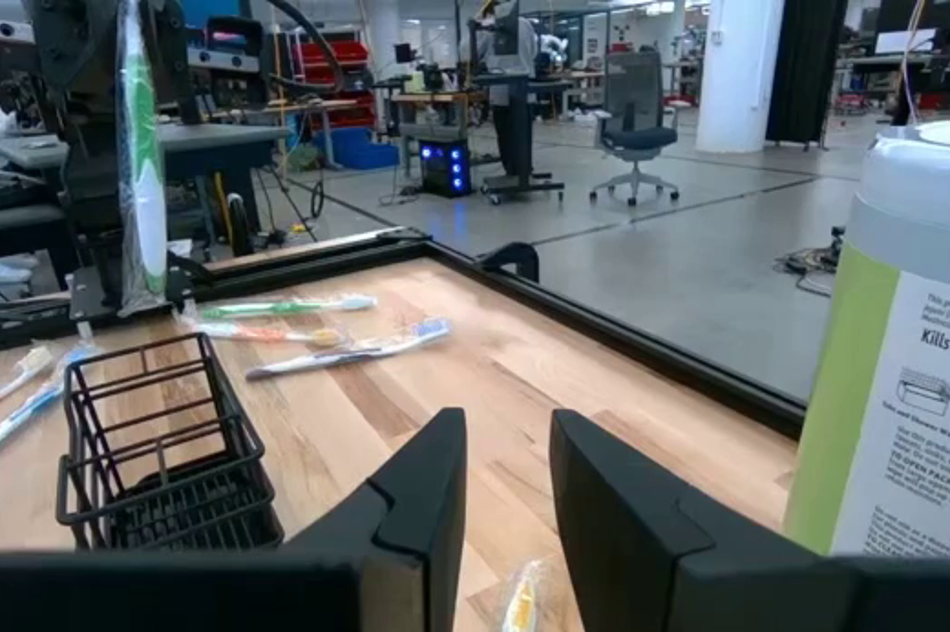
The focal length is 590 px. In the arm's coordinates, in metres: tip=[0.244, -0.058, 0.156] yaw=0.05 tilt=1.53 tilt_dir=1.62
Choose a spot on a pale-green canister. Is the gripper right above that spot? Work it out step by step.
Pale-green canister: at (945, 347)
Where the gripper would land: below the picture
Offset right in the picture ≈ 0.115 m
Offset up in the picture ≈ 0.042 m
Picture right, in the arm's axes = (cos(yaw), sin(yaw)) = (cos(0.05), sin(0.05)) = (0.999, 0.050)
Picture up, in the arm's axes = (-sin(yaw), cos(yaw)) = (-0.050, 0.999)
Move = offset right × picture right + offset up × picture up = 0.115 × (0.999, 0.050) + 0.042 × (-0.050, 0.999) = (0.113, 0.048) m
Target = tip + move = (0.244, -0.058) + (0.113, 0.048) = (0.357, -0.010) m
Length of the move = √(0.113² + 0.048²) = 0.123 m
Lined up (within 0.02 m)? 0.123 ≥ 0.02, so no
